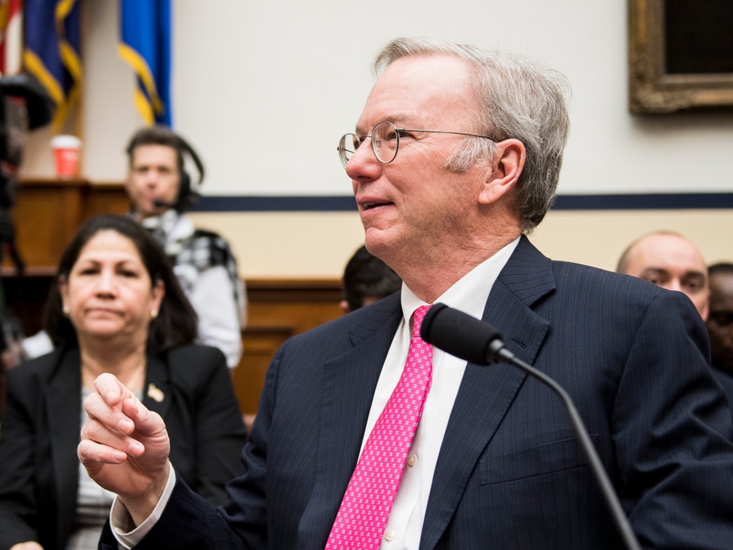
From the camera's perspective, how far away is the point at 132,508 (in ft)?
4.82

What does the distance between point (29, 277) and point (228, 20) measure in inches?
62.2

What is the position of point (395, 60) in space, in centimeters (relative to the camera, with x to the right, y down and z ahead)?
(5, -39, 168)

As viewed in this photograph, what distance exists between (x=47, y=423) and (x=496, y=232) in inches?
57.7

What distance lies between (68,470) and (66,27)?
2.83 metres

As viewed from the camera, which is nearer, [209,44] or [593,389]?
[593,389]

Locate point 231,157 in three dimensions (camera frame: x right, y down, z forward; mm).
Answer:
(-669, -580, 4562)

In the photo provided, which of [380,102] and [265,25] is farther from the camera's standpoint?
[265,25]

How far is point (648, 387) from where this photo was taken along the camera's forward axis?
132 cm

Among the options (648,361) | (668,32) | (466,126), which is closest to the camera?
(648,361)

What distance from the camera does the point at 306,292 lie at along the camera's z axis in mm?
4417

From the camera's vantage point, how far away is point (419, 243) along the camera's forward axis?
1.57 meters

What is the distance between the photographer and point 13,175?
3.16 metres

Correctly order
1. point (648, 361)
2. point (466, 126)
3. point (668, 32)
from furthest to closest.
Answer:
point (668, 32) > point (466, 126) > point (648, 361)

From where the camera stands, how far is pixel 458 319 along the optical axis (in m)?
1.16

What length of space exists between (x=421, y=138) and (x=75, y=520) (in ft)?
4.70

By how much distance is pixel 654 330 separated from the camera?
4.45ft

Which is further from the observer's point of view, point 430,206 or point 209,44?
point 209,44

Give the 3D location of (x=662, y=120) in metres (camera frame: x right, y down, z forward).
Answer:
(1.40, -0.73, 4.41)

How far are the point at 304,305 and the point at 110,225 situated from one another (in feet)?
5.82

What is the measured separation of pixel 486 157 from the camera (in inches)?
62.5

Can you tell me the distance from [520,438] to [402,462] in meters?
0.20

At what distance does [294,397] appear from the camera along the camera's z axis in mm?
1654
